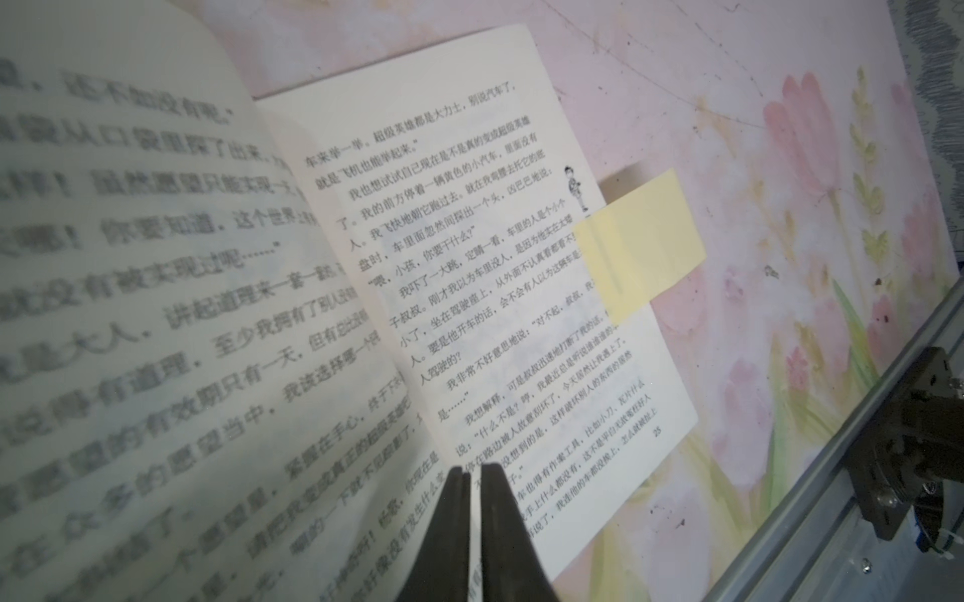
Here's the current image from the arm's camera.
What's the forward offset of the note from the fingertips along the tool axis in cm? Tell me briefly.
Roughly 10.0 centimetres ahead of the tips.
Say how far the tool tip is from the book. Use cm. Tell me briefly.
The fingertips are 6.6 centimetres from the book.
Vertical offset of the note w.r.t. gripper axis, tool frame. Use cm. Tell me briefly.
3.2 centimetres up.
